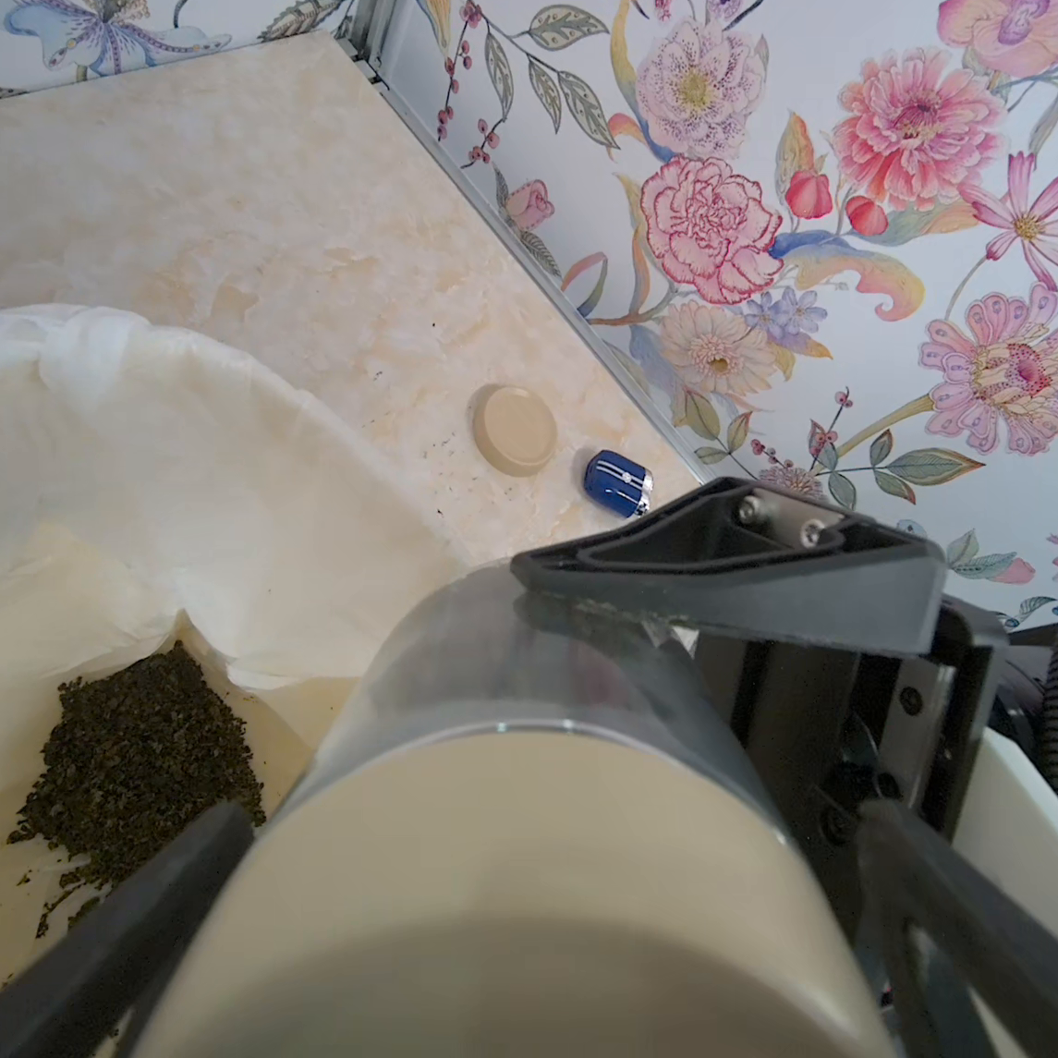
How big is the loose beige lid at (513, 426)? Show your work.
Physical span ≈ 8.6 cm
Opposite edges: (513, 384), (513, 476)
Apparent span = 476 − 384 = 92 px
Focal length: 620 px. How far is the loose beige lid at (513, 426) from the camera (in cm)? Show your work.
Distance from the camera = focal length × physical span / apparent span = 620 × 8.6 / 92 = 58.0 cm
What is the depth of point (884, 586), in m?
0.116
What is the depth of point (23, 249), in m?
0.450
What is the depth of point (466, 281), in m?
0.648
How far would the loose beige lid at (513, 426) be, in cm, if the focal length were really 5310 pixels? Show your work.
Distance from the camera = focal length × physical span / apparent span = 5310 × 8.6 / 92 = 496.4 cm
